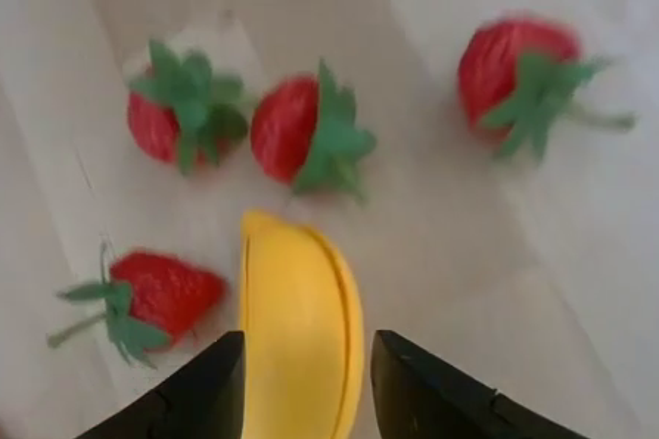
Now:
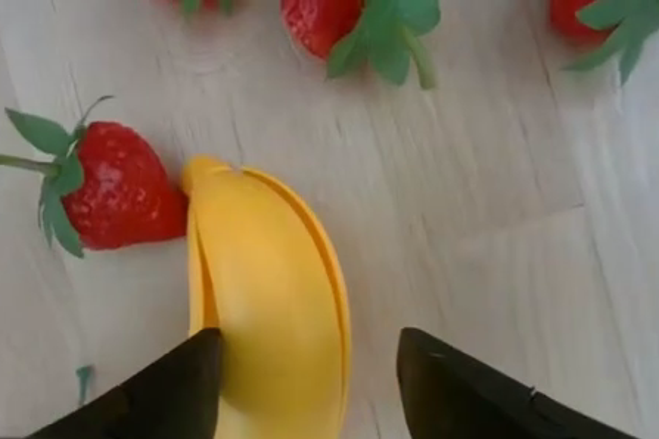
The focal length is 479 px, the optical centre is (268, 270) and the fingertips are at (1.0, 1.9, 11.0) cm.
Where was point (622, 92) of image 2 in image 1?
[543, 171]
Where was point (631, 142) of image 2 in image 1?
[565, 208]
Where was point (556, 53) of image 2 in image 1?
[482, 149]
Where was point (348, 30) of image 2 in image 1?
[302, 162]
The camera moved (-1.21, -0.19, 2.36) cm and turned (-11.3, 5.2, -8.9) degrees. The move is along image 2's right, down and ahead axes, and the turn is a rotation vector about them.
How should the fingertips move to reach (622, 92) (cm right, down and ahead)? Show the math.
In image 1: (543, 171)
Lens distortion: small
Corrected for the turn = (543, 171) rotated by (11.3, -5.2, 8.9) degrees = (519, 117)
Disparity in x = 519 − 622 = -103 px
Pixels from centre = 519 − 268 = 251 px
Depth = (focal length × move right − pixels from centre × move ahead) ÷ disparity = (479 × (-1.21) − 251 × 2.36) ÷ (-103) = (-579.59 − 592.36) ÷ (-103) = -1171.95 ÷ (-103) = 11.4 cm
Right of the camera ≈ 8.6 cm
Down from the camera ≈ -4.3 cm
From the fingertips = (right, down, depth) − fingertips = (8.6, -4.3, 11.4) − (1.0, 1.9, 11.0) = (7.6, -6.2, 0.4) cm
Would the fingertips close on that exact spot? no
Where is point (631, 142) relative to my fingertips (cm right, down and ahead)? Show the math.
In image 1: (565, 208)
Lens distortion: small
Corrected for the turn = (565, 208) rotated by (11.3, -5.2, 8.9) degrees = (530, 158)
Disparity in x = 530 − 631 = -101 px
Pixels from centre = 530 − 268 = 262 px
Depth = (focal length × move right − pixels from centre × move ahead) ÷ disparity = (479 × (-1.21) − 262 × 2.36) ÷ (-101) = (-579.59 − 618.32) ÷ (-101) = -1197.91 ÷ (-101) = 11.9 cm
Right of the camera ≈ 9.2 cm
Down from the camera ≈ -3.2 cm
From the fingertips = (right, down, depth) − fingertips = (9.2, -3.2, 11.9) − (1.0, 1.9, 11.0) = (8.2, -5.1, 0.9) cm
Would the fingertips close on that exact spot? no
